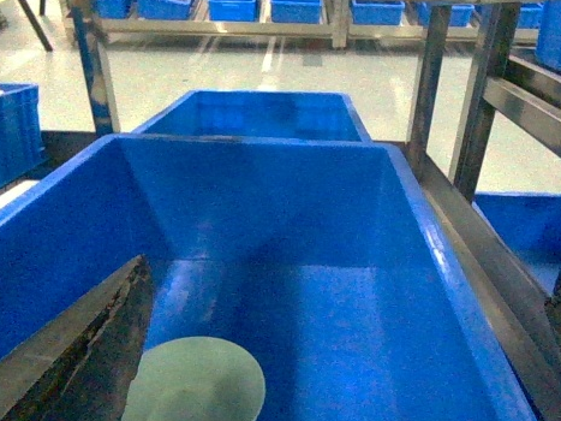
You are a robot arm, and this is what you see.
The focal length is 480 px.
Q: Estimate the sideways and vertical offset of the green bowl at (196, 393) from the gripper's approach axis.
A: Left by 113 millimeters, down by 323 millimeters
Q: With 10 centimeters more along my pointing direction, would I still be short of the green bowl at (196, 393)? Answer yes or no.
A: Yes
